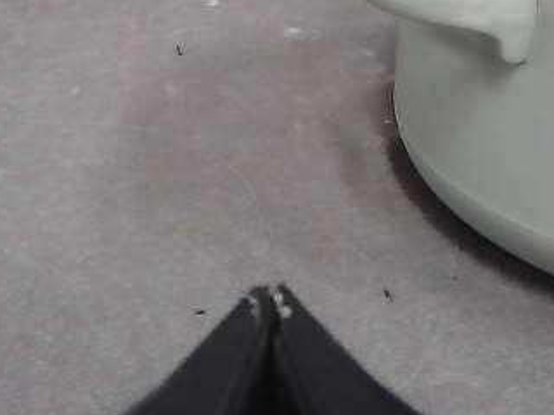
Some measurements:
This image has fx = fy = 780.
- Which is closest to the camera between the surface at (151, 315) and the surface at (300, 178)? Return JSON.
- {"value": "surface at (151, 315)"}
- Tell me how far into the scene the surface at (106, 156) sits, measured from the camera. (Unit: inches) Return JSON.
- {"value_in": 16.1}
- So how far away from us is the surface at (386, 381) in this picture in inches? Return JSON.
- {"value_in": 10.9}
